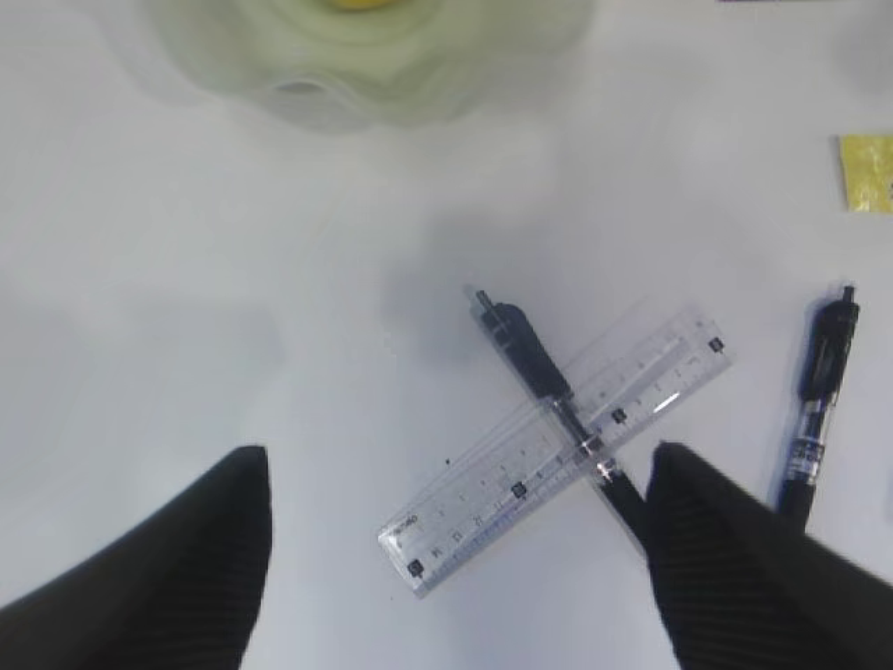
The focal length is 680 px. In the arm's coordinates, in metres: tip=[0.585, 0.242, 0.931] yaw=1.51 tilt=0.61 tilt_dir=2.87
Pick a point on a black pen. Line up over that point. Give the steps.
Black pen: pixel (537, 366)
Where the gripper would land: (397, 479)
Error right in the picture ≈ 0.056 m
Error up in the picture ≈ 0.046 m
Picture right, in the arm's axes = (cos(yaw), sin(yaw)) = (cos(1.51), sin(1.51)) = (0.061, 0.998)
Picture up, in the arm's axes = (-sin(yaw), cos(yaw)) = (-0.998, 0.061)
Move = error right × picture right + error up × picture up = 0.056 × (0.061, 0.998) + 0.046 × (-0.998, 0.061) = (-0.042, 0.059) m
Goal = tip + move = (0.585, 0.242) + (-0.042, 0.059) = (0.543, 0.301) m
Length of the move = √((-0.042)² + 0.059²) = 0.072 m
Already lined up (within 0.02 m)? 0.072 ≥ 0.02, so no
